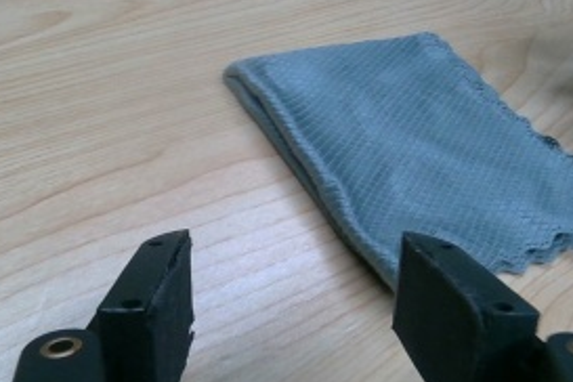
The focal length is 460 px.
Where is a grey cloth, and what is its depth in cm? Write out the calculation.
Position in the image: (412, 152)
Endpoints: (280, 55), (540, 261)
Apparent span = √((540 − 280)² + (261 − 55)²) = 332 px
True span ≈ 13.1 cm
Depth = focal length × true span / apparent span = 460 × 13.1 / 332 = 18.2 cm
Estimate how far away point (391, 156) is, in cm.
17.9
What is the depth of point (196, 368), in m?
0.121
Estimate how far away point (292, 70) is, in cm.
19.3
